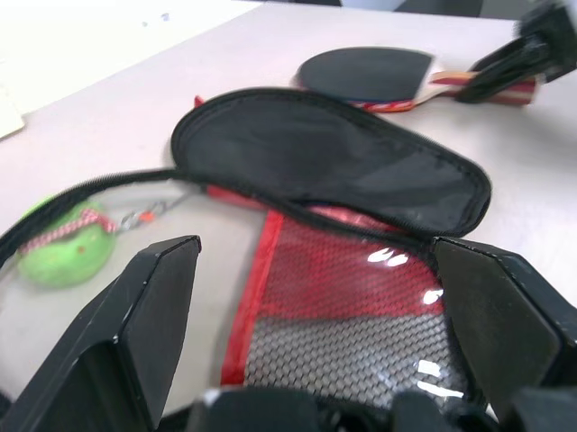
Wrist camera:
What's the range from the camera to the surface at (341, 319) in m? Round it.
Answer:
0.18
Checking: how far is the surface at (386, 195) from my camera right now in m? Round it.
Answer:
0.25
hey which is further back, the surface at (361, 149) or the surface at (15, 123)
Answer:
surface at (15, 123)
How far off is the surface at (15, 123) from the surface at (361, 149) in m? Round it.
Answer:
0.37
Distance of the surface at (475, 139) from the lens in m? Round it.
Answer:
0.31
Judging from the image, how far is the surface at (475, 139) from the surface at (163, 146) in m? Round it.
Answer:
0.29
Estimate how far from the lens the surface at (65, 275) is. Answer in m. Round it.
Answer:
0.22
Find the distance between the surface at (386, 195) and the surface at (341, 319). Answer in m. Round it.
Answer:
0.10
